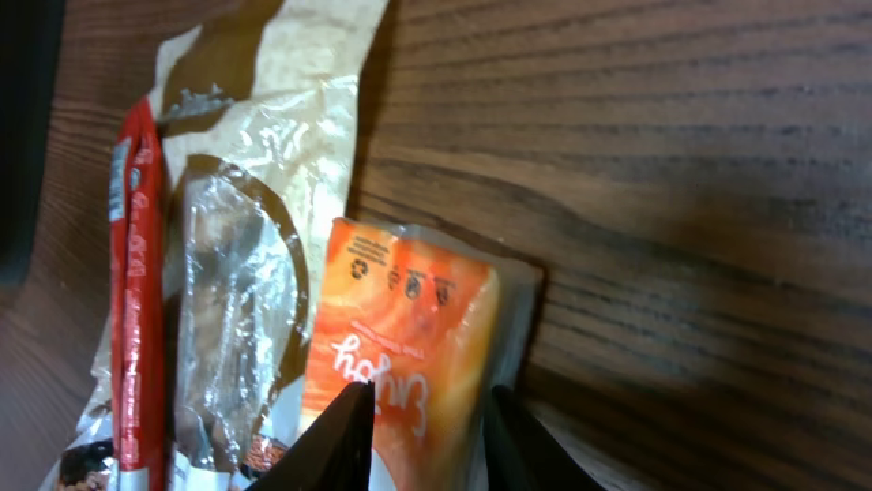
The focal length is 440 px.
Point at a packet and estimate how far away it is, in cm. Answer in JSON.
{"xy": [425, 307], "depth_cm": 9.4}
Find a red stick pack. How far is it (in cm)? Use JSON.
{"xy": [138, 164], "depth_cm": 15.6}
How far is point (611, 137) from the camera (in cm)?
10.1
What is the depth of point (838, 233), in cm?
7.9
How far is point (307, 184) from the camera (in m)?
0.135
